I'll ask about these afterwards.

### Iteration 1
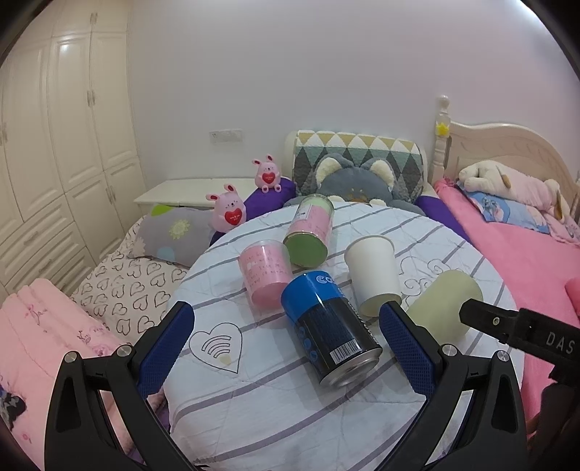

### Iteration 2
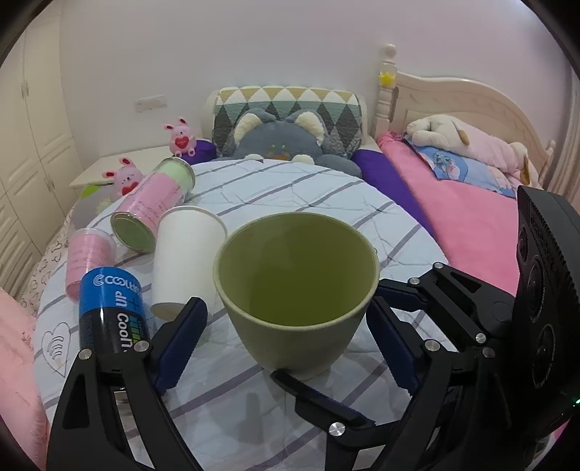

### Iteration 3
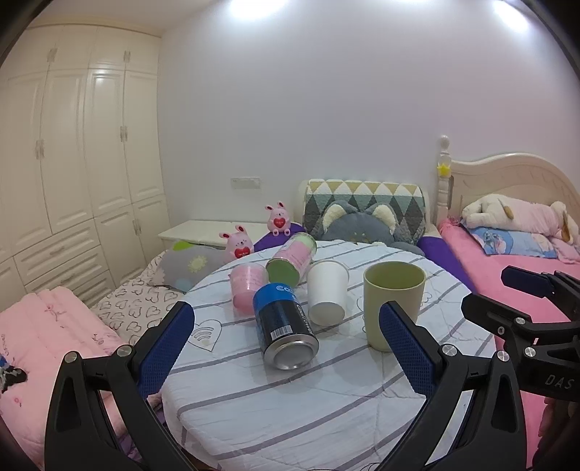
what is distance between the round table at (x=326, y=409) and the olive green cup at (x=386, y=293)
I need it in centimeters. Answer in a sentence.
In the real scene, the round table at (x=326, y=409) and the olive green cup at (x=386, y=293) are separated by 14.0 centimetres, point to point.

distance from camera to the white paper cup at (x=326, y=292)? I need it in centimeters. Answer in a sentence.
Along the camera's viewing axis, the white paper cup at (x=326, y=292) is 30.3 centimetres out.

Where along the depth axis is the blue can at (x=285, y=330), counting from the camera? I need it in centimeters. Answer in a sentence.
Along the camera's viewing axis, the blue can at (x=285, y=330) is 22.8 centimetres out.

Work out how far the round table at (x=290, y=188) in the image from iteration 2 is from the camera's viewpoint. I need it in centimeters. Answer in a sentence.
The depth of the round table at (x=290, y=188) in the image from iteration 2 is 33.2 centimetres.

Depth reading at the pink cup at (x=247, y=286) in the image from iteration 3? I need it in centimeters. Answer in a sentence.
The pink cup at (x=247, y=286) in the image from iteration 3 lies at roughly 33.0 centimetres from the camera.

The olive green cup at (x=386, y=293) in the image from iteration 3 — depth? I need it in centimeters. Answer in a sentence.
The range from the camera to the olive green cup at (x=386, y=293) in the image from iteration 3 is 21.5 centimetres.

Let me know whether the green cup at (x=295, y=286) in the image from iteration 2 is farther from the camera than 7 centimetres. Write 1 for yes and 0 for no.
1

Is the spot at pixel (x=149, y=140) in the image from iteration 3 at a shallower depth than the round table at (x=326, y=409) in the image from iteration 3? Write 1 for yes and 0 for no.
0

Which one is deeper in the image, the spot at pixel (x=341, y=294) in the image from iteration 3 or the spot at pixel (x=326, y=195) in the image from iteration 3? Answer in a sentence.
Of the spot at pixel (x=326, y=195) in the image from iteration 3 and the spot at pixel (x=341, y=294) in the image from iteration 3, the one farther from the camera is the spot at pixel (x=326, y=195) in the image from iteration 3.

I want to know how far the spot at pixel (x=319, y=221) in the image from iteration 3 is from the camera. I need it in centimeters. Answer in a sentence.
The range from the camera to the spot at pixel (x=319, y=221) in the image from iteration 3 is 115.0 centimetres.

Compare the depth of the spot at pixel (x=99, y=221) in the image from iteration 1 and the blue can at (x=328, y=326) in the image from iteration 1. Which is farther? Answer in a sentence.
Ranking the spot at pixel (x=99, y=221) in the image from iteration 1 and the blue can at (x=328, y=326) in the image from iteration 1 by depth, the farther comes out as the spot at pixel (x=99, y=221) in the image from iteration 1.

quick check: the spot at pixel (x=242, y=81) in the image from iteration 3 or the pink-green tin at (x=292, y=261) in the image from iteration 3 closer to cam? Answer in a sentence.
Comparing the spot at pixel (x=242, y=81) in the image from iteration 3 and the pink-green tin at (x=292, y=261) in the image from iteration 3, the smaller distance from the camera belongs to the pink-green tin at (x=292, y=261) in the image from iteration 3.

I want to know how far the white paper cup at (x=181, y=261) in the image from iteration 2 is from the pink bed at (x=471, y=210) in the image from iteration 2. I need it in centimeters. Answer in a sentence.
The straight-line distance between the white paper cup at (x=181, y=261) in the image from iteration 2 and the pink bed at (x=471, y=210) in the image from iteration 2 is 84.4 centimetres.

